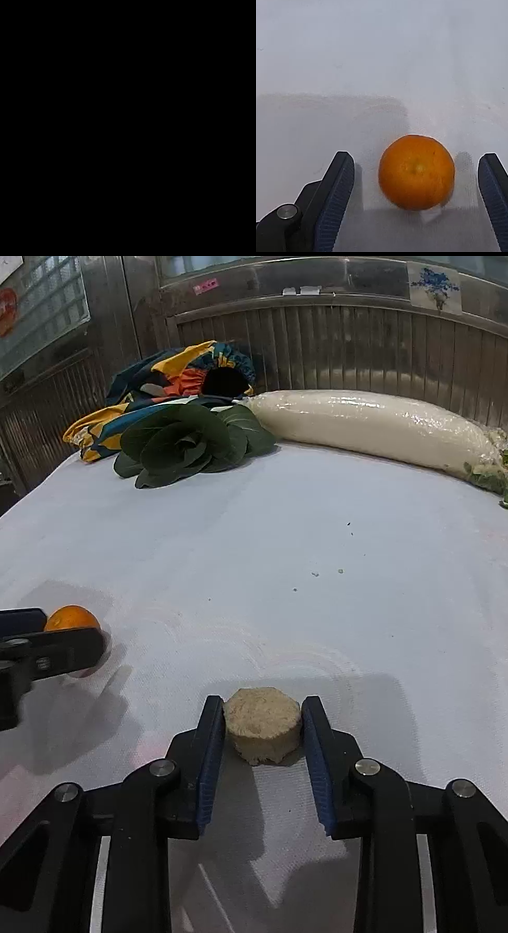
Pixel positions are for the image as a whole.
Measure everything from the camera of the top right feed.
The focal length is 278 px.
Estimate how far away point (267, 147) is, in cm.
12.7
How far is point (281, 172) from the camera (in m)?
0.12
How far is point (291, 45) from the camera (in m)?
0.16
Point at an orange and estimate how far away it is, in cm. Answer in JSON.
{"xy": [416, 179], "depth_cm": 10.6}
